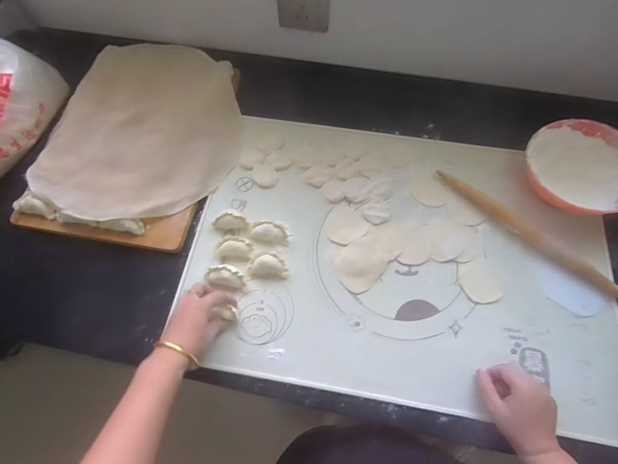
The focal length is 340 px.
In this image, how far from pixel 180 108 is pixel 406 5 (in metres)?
0.445

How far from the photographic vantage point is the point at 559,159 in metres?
0.562

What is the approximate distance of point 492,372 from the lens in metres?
0.450

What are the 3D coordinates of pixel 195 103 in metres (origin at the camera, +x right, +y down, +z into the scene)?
(-0.210, -0.239, 0.633)

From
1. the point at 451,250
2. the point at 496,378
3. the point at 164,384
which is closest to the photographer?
the point at 164,384

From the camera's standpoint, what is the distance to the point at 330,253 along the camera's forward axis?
1.762 ft

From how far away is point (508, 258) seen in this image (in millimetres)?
519

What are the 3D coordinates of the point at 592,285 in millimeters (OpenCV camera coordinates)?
(414, 78, 499)

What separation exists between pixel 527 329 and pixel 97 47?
3.035ft

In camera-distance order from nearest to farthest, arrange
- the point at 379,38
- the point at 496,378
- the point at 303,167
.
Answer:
the point at 496,378 → the point at 303,167 → the point at 379,38

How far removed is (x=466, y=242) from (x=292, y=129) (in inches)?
14.05

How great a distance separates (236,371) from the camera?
469 millimetres

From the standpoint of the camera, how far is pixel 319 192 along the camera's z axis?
22.78 inches

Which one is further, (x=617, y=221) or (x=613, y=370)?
(x=617, y=221)

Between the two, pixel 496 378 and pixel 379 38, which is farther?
pixel 379 38

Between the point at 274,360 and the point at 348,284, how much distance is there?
153 millimetres

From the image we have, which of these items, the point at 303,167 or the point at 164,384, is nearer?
the point at 164,384

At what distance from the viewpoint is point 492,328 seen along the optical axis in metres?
0.491

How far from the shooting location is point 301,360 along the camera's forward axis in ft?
1.573

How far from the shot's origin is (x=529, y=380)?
1.363 ft

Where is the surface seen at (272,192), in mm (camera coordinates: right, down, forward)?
(-63, -69, 586)

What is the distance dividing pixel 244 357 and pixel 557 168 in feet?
1.903

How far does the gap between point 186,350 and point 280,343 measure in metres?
0.134
